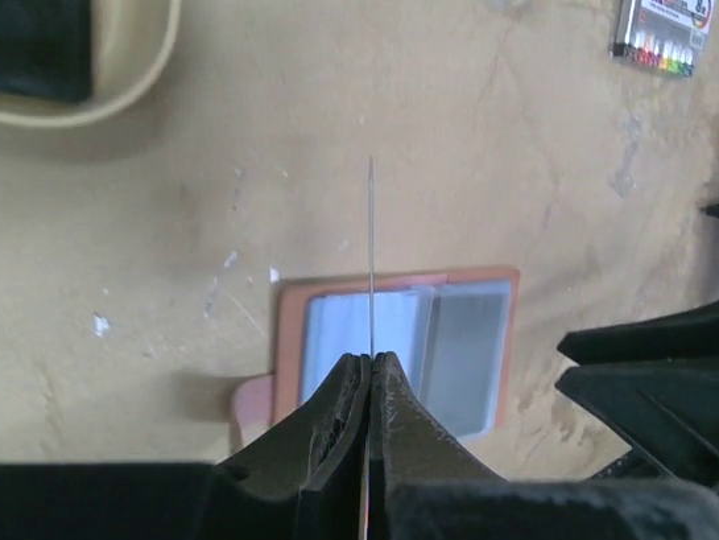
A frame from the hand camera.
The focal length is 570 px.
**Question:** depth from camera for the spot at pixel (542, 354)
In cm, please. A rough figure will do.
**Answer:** approx. 38 cm

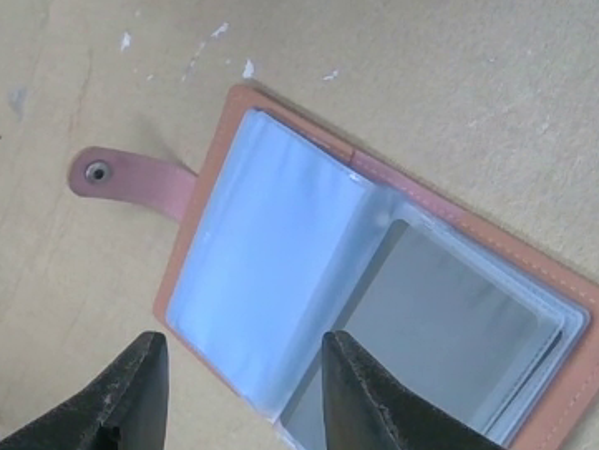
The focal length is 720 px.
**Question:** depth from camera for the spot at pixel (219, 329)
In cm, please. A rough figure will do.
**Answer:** approx. 27 cm

